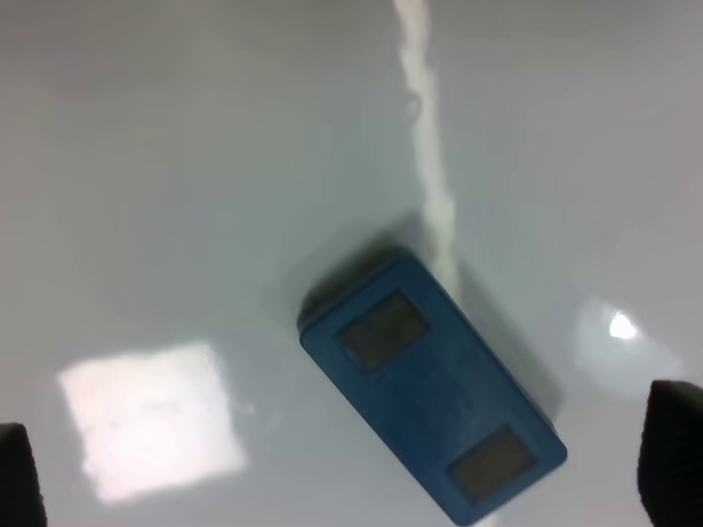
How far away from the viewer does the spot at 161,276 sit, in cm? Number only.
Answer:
28.6
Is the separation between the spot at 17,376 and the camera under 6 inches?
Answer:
no
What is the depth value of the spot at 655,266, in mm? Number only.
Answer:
303
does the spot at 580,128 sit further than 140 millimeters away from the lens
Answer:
yes
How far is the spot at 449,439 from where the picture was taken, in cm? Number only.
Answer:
29.0
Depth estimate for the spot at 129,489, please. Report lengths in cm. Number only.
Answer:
30.6
